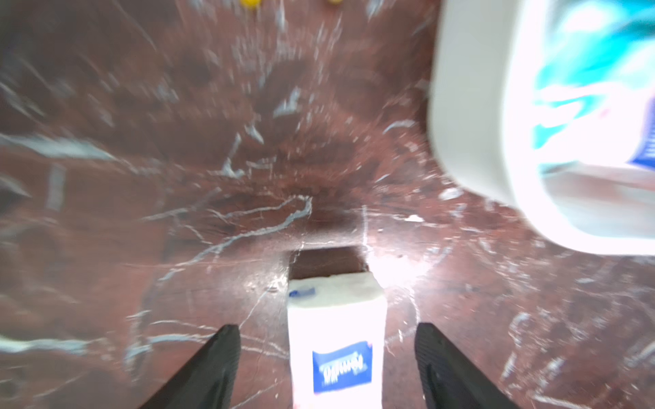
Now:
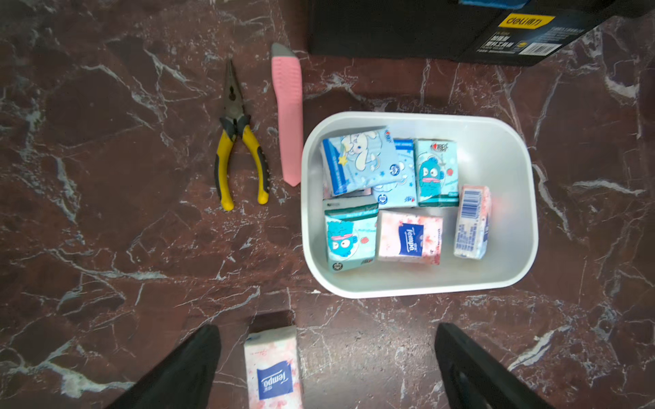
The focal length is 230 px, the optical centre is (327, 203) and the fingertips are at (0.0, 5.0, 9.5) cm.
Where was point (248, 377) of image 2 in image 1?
[293, 356]
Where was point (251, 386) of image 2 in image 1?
[300, 373]
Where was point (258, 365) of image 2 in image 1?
[314, 347]
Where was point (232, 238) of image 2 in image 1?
[256, 86]
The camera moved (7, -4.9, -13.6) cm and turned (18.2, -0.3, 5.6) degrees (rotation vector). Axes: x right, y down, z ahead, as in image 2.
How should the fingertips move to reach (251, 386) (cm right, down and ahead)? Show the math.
In image 1: (300, 373)
Lens distortion: small
Corrected for the turn = (300, 373) rotated by (-18.2, 0.3, -5.6) degrees = (319, 530)
Parallax in y = 530 - 386 = 144 px
Pixels from centre = 530 - 203 = 327 px
Depth = (focal length · move down - pixels from centre · move ahead) / parallax = (230 · (-4.9) - 327 · (-13.6)) / 144 = (-1127 - (-4447.2)) / 144 = 3320.2 / 144 = 23.1 cm
Right of the camera ≈ -7.6 cm
Down from the camera ≈ 17.3 cm
Offset = (right, down, depth) - fingertips = (-7.6, 17.3, 23.1) - (0.0, 5.0, 9.5) = (-7.6, 12.3, 13.6) cm
Between the fingers? no
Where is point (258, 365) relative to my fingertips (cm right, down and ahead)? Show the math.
In image 1: (314, 347)
Lens distortion: small
Corrected for the turn = (314, 347) rotated by (-18.2, 0.3, -5.6) degrees = (334, 480)
Parallax in y = 480 - 365 = 115 px
Pixels from centre = 480 - 203 = 277 px
Depth = (focal length · move down - pixels from centre · move ahead) / parallax = (230 · (-4.9) - 277 · (-13.6)) / 115 = (-1127 - (-3767.2)) / 115 = 2640.2 / 115 = 23.0 cm
Right of the camera ≈ -6.9 cm
Down from the camera ≈ 15.3 cm
Offset = (right, down, depth) - fingertips = (-6.9, 15.3, 23.0) - (0.0, 5.0, 9.5) = (-6.9, 10.3, 13.5) cm
Between the fingers? no
